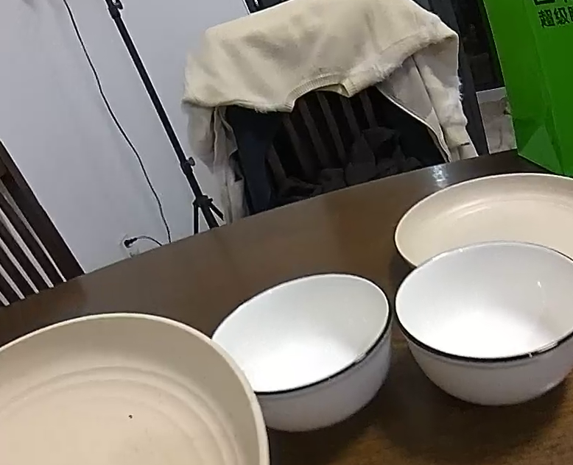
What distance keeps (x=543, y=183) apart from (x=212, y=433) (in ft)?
1.394

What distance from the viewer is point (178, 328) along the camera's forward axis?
0.649 feet

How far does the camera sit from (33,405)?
0.684 ft

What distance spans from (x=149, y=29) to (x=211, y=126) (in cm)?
58.5

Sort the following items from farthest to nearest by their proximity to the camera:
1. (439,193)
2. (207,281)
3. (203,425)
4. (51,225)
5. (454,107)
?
(454,107) → (51,225) → (207,281) → (439,193) → (203,425)

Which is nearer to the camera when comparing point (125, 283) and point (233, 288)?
point (233, 288)

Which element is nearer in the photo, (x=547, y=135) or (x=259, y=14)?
(x=547, y=135)

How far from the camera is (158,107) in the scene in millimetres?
1682

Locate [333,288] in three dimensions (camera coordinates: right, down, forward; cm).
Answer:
(3.1, 3.6, 36.0)

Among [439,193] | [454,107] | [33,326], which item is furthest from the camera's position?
[454,107]

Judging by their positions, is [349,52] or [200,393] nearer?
[200,393]

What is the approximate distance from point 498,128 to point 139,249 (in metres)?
2.149

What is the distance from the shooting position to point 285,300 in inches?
14.53

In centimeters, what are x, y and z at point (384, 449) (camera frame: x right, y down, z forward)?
(5.7, 12.0, 28.9)

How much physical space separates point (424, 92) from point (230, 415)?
1.248 m

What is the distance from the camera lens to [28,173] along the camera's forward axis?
4.202ft

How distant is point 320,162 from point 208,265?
2.745 ft

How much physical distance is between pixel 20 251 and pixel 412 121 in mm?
960

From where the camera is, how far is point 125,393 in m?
0.203

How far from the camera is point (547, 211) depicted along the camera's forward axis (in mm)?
462

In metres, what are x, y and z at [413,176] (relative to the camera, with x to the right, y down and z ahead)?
(0.151, -0.072, 0.649)

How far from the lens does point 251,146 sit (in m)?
1.340

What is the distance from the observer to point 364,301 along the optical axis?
33.9 cm
